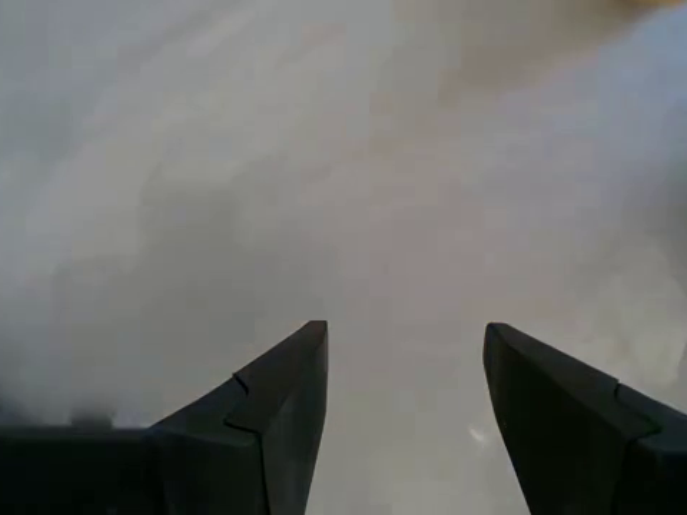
Input: Relative to the spot at pixel [571, 485], how far back does the spot at pixel [286, 93] sit? Tell me briefly.
Output: Approximately 8.9 centimeters.
Input: How far away from the viewer does the spot at pixel [576, 494] sit? Answer in a sentence.
Output: The depth is 6.7 centimeters.
Input: The spot at pixel [20, 152] nearer to the lens than the spot at pixel [654, 93]?
Output: Yes
